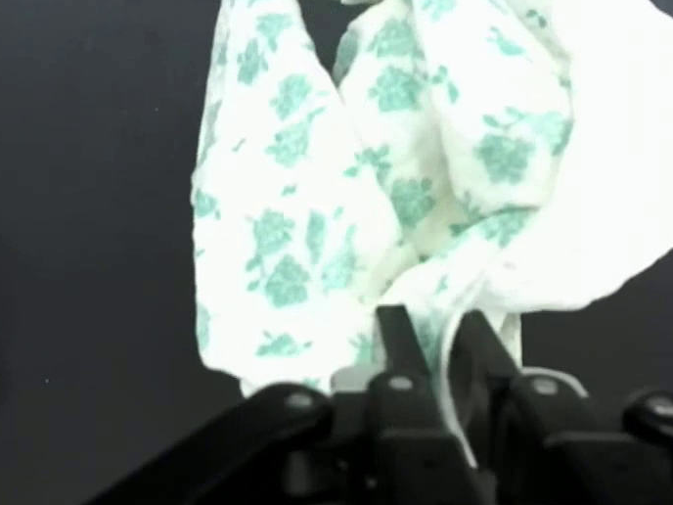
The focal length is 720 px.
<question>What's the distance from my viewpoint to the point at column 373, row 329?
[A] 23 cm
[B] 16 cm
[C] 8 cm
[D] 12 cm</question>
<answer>[B]</answer>
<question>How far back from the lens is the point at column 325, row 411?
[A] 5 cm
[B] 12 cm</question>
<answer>[B]</answer>
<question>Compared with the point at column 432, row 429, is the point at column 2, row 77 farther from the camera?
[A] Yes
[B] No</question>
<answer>[A]</answer>
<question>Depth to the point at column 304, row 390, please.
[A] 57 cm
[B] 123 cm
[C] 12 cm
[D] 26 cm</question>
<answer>[C]</answer>
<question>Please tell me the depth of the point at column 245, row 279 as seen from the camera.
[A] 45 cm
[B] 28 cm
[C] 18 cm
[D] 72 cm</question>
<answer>[C]</answer>
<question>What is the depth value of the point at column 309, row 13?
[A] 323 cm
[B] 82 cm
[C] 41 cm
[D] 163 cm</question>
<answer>[C]</answer>
